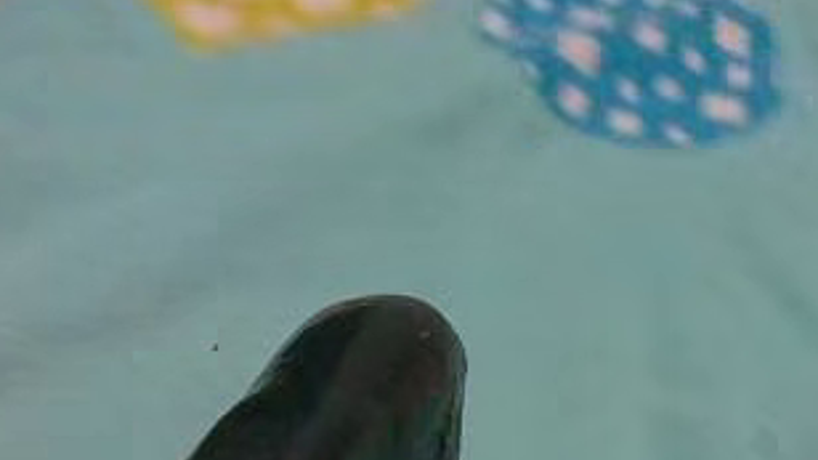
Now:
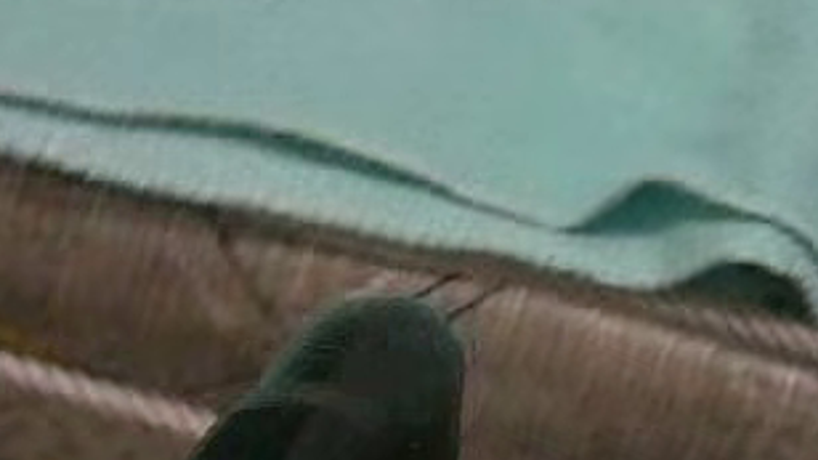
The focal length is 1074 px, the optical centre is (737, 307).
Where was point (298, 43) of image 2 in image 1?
out of view
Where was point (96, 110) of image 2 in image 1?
out of view
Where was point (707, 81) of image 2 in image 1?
out of view
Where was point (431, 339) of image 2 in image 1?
on the gripper
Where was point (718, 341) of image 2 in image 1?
out of view
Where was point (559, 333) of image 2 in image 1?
out of view
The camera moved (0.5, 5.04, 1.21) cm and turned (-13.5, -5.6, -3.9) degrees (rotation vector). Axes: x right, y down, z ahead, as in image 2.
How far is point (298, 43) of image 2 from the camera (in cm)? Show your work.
Match in image 1: out of view, so can't triangulate
Depth by eye ≈ 25.9 cm
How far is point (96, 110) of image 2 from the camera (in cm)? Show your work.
Match in image 1: out of view, so can't triangulate
Depth by eye ≈ 23.9 cm
